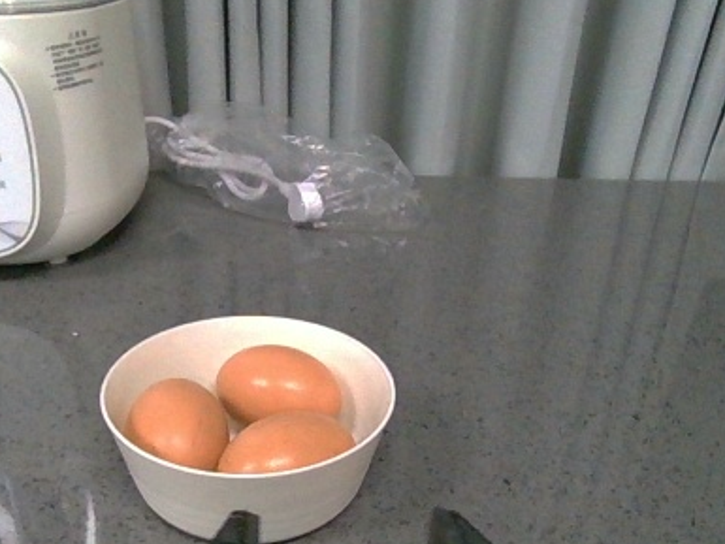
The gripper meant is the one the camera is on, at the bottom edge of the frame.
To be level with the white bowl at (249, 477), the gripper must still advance 13 centimetres.
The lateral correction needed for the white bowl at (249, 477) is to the left.
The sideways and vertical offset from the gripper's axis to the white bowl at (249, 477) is 1 centimetre to the left and 9 centimetres down.
